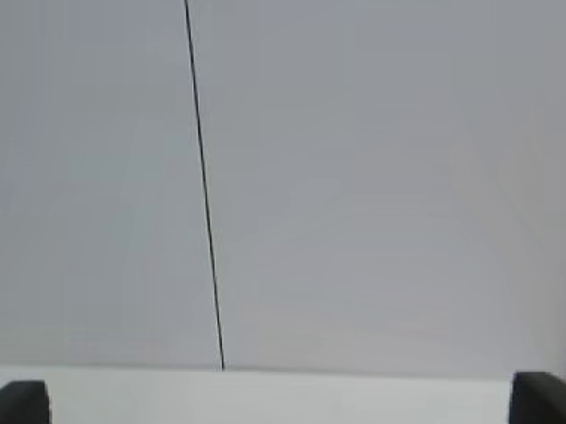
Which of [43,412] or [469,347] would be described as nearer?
[43,412]

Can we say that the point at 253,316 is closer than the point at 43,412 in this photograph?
No

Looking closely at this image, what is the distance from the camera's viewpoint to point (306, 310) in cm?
64.7

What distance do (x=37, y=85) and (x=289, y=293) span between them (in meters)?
0.26

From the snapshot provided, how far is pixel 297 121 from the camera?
579 millimetres

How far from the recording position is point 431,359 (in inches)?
25.81

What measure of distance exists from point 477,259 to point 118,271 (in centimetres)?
29.8

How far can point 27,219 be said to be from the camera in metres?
0.64

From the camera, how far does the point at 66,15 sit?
0.56 metres

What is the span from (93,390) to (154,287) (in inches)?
4.66

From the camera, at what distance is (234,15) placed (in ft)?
1.81

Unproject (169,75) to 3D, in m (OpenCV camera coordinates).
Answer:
(-0.086, -0.103, 0.574)

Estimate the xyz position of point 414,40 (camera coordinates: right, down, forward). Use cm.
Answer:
(9.3, -12.1, 54.7)

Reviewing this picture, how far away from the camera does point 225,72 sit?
56.8 centimetres

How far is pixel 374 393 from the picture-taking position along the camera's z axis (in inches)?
26.90

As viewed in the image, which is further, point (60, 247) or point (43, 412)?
point (60, 247)

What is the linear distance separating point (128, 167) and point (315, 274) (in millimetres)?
175

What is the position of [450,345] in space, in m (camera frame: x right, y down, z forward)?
(0.142, 0.114, 0.648)

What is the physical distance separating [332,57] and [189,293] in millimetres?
236

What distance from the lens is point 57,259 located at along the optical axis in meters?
0.65

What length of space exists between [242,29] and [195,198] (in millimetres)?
141
